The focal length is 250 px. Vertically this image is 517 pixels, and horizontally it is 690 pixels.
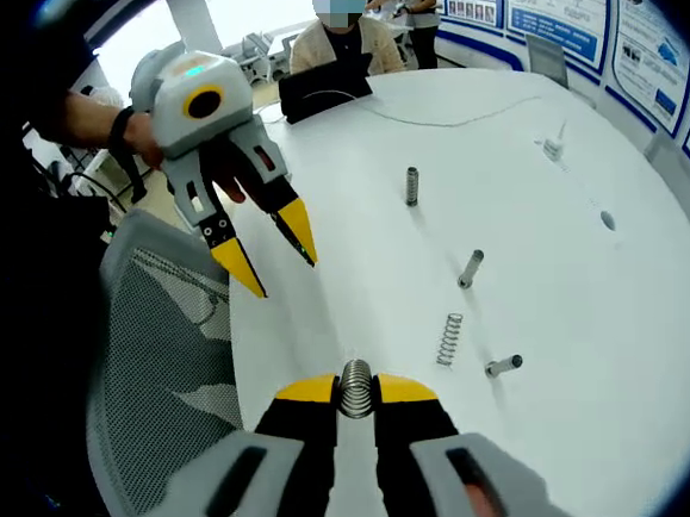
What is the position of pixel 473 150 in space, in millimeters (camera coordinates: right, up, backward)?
(220, 187, -363)

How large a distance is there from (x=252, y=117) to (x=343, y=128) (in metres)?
0.340

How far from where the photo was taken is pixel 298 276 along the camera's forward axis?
0.297 m

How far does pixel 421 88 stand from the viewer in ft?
1.723

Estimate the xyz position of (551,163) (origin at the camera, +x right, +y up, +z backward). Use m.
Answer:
(0.377, 0.176, -0.321)

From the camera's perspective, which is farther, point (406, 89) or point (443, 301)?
point (406, 89)

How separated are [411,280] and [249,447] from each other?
0.240 m

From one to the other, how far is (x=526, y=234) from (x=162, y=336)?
1.539 feet

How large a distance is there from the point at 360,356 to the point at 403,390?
15.3 centimetres

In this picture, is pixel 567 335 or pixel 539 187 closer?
pixel 567 335

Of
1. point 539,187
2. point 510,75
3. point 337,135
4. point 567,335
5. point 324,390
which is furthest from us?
point 510,75

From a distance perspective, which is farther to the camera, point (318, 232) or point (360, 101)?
point (360, 101)

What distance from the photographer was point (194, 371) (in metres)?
0.244

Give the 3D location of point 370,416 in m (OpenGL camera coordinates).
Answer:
(0.022, -0.149, -0.203)

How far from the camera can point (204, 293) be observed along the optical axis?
307 millimetres

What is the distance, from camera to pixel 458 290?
251mm

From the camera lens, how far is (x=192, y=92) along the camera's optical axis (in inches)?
4.07

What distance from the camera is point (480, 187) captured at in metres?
0.318

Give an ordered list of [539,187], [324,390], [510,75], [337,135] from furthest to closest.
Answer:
1. [510,75]
2. [337,135]
3. [539,187]
4. [324,390]

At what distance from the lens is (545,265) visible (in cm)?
23.8

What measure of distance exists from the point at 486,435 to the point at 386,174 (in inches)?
14.30

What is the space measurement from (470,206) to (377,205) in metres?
0.128

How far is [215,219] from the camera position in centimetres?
15.8
